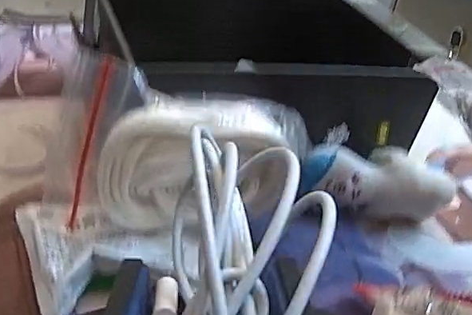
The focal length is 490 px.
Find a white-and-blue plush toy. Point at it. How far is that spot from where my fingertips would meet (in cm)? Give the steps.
Where the fingertips would meet: at (209, 274), depth ≈ 13.1 cm
White-and-blue plush toy: at (384, 186), depth ≈ 23.7 cm
Ahead = object depth - fingertip depth = 23.7 - 13.1 = 10.6 cm
Right of the fingertips ≈ 8.8 cm
Down from the fingertips ≈ -1.4 cm
Distance = √(ahead² + right² + down²) = √(10.6² + 8.8² + (-1.4)²) = 13.8 cm
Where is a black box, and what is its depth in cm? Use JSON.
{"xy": [300, 49], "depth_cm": 34.6}
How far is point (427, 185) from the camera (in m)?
0.24
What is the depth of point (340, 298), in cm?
20.7
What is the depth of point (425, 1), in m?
0.92
